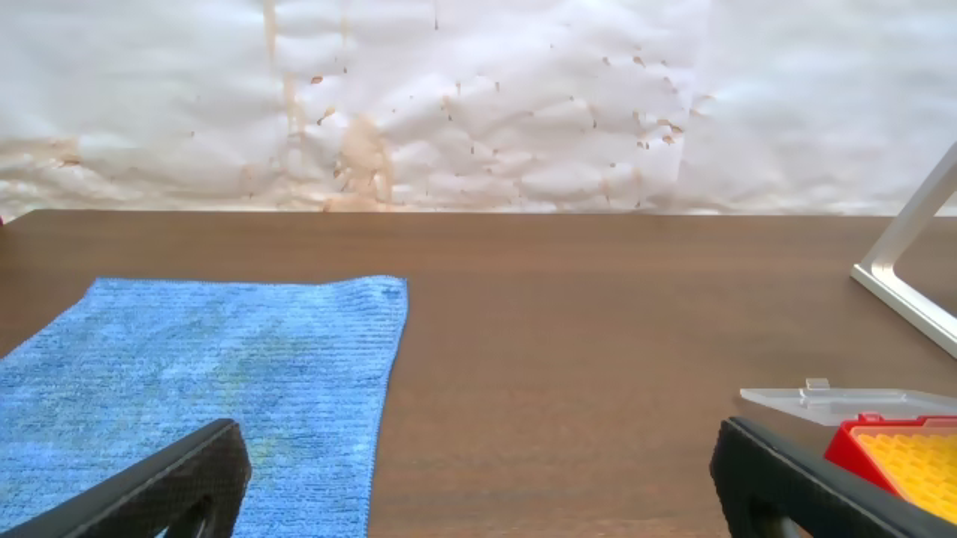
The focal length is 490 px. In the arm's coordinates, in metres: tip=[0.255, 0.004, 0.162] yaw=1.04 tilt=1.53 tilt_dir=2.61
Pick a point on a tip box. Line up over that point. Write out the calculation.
Tip box: at (897, 449)
Where the gripper would land: below the picture
Offset right in the picture ≈ 0.218 m
Offset up in the picture ≈ 0.118 m
Picture right, in the arm's axes = (cos(yaw), sin(yaw)) = (cos(1.04), sin(1.04)) = (0.506, 0.862)
Picture up, in the arm's axes = (-sin(yaw), cos(yaw)) = (-0.862, 0.506)
Move = offset right × picture right + offset up × picture up = 0.218 × (0.506, 0.862) + 0.118 × (-0.862, 0.506) = (0.009, 0.248) m
New position = tip + move = (0.255, 0.004) + (0.009, 0.248) = (0.264, 0.252) m
Length of the move = √(0.009² + 0.248²) = 0.248 m
Lined up already (within 0.02 m)? 0.248 ≥ 0.02, so no
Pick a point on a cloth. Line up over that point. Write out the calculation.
Cloth: at (195, 381)
Where the gripper would land: below the picture
Offset right in the picture ≈ -0.203 m
Offset up in the picture ≈ 0.184 m
Picture right, in the arm's axes = (cos(yaw), sin(yaw)) = (cos(1.04), sin(1.04)) = (0.506, 0.862)
Picture up, in the arm's axes = (-sin(yaw), cos(yaw)) = (-0.862, 0.506)
Move = offset right × picture right + offset up × picture up = -0.203 × (0.506, 0.862) + 0.184 × (-0.862, 0.506) = (-0.261, -0.082) m
New position = tip + move = (0.255, 0.004) + (-0.261, -0.082) = (-0.006, -0.078) m
Length of the move = √((-0.261)² + (-0.082)²) = 0.274 m
Lined up already (within 0.02 m)? 0.274 ≥ 0.02, so no
